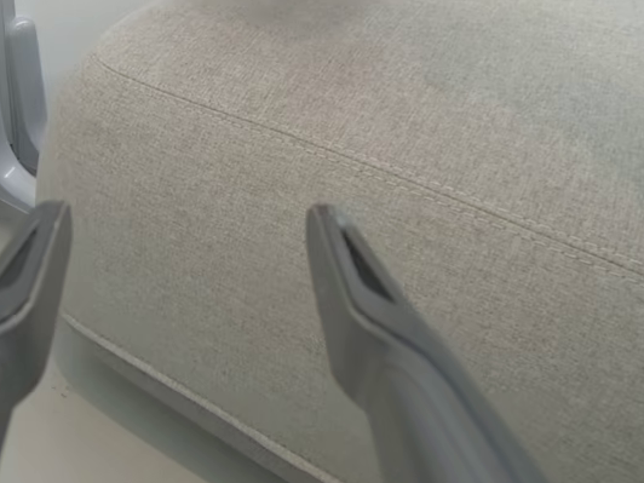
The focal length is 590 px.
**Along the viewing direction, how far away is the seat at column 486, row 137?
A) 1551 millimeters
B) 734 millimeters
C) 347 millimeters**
C) 347 millimeters

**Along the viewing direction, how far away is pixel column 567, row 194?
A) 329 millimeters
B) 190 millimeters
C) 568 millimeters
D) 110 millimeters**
A) 329 millimeters

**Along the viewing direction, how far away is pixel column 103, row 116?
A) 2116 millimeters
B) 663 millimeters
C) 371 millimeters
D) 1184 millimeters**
C) 371 millimeters

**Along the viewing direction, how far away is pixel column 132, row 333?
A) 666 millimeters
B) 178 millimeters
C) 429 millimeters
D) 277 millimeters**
C) 429 millimeters

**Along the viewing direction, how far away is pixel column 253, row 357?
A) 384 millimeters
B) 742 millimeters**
A) 384 millimeters

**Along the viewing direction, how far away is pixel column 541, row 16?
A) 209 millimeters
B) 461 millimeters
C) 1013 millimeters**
B) 461 millimeters

